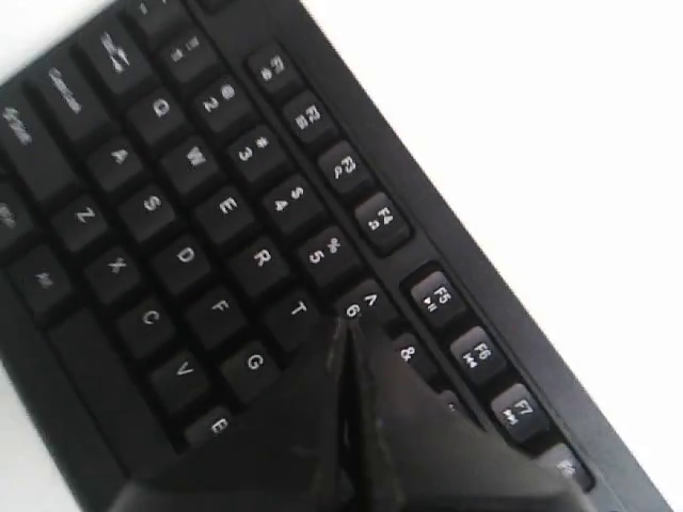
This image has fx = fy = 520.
distance from camera to the spot at x=495, y=415	146 millimetres
3D distance between the spot at x=495, y=415 and the spot at x=137, y=367	103 millimetres
the spot at x=137, y=367 depth	155 millimetres
the spot at x=668, y=30 behind the spot at x=259, y=442 (depth)	109 millimetres
measured depth of the spot at x=564, y=225	170 millimetres
camera range to the spot at x=86, y=59	167 millimetres
distance between the spot at x=668, y=30 and the spot at x=259, y=442	186 millimetres
